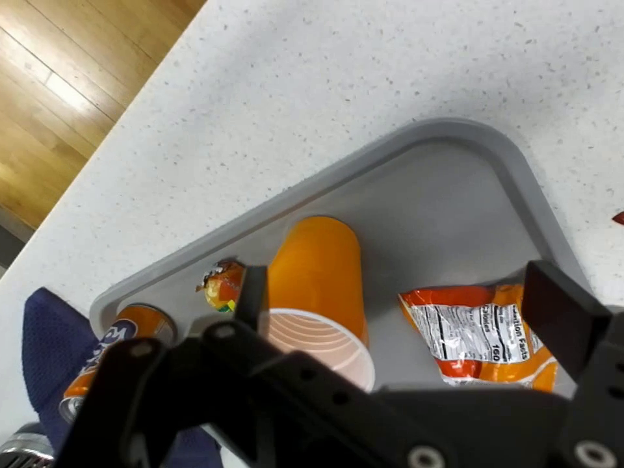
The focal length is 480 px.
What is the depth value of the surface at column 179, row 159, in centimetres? That's 35.4 cm.
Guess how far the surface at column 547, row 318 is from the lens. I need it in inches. That's 5.7 in.
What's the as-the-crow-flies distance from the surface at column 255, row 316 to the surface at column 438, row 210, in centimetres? It comes to 23.5 cm.
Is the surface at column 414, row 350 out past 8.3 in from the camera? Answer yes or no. Yes
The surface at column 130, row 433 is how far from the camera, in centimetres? That's 8.4 cm.
